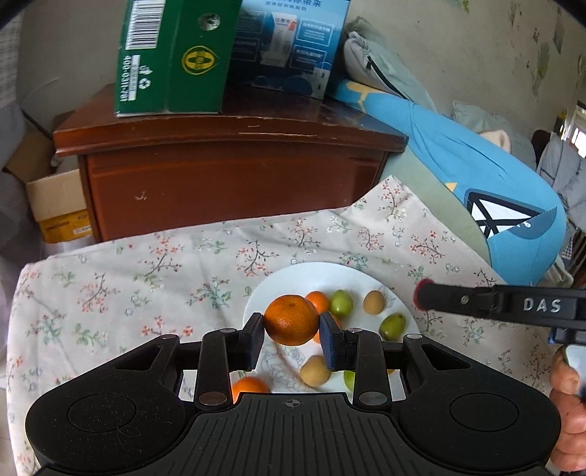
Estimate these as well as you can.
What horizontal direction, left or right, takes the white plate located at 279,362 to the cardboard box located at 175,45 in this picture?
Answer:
Left.
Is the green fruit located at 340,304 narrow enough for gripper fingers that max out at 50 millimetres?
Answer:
Yes.
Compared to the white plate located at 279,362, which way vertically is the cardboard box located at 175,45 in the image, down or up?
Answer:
Up.
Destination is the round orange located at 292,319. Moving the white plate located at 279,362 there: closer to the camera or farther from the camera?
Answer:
Closer.
